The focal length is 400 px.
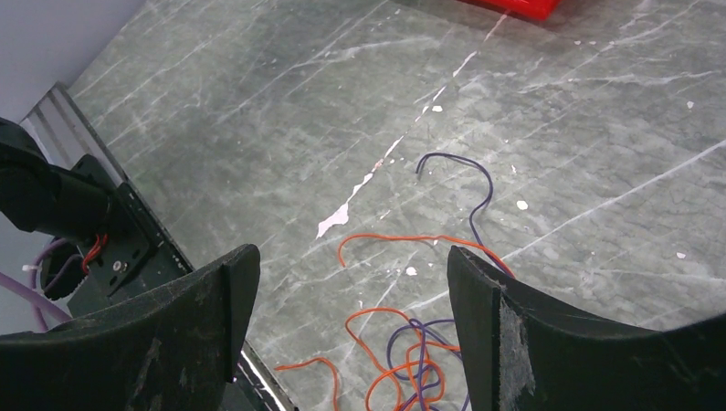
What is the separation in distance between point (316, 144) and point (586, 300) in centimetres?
25.6

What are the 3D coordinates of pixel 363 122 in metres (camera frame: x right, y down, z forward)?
(0.001, -0.076, 0.366)

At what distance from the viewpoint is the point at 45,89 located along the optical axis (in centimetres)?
59.9

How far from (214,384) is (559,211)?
0.250m

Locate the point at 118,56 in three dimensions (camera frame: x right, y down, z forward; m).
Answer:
(-0.353, -0.216, 0.571)

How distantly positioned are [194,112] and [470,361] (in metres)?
0.442

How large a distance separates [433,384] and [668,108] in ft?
0.829

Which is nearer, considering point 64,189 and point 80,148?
point 64,189

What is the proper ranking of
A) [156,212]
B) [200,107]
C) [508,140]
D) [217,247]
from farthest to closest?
1. [200,107]
2. [156,212]
3. [217,247]
4. [508,140]

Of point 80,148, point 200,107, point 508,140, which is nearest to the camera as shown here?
point 508,140

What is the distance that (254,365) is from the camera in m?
0.322

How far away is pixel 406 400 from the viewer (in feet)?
0.888

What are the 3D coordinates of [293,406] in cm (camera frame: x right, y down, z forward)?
(-5.2, 15.2, 29.9)

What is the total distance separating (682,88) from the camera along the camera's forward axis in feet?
0.896

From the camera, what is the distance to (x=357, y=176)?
1.143ft

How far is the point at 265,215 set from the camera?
372 millimetres

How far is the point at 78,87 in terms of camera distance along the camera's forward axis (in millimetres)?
584

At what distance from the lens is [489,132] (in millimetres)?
316

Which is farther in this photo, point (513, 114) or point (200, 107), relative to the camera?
point (200, 107)

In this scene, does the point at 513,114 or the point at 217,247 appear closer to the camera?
the point at 513,114

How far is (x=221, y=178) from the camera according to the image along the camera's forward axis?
409 mm

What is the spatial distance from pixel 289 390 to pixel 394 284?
0.379ft

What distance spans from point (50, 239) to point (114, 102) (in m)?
0.192
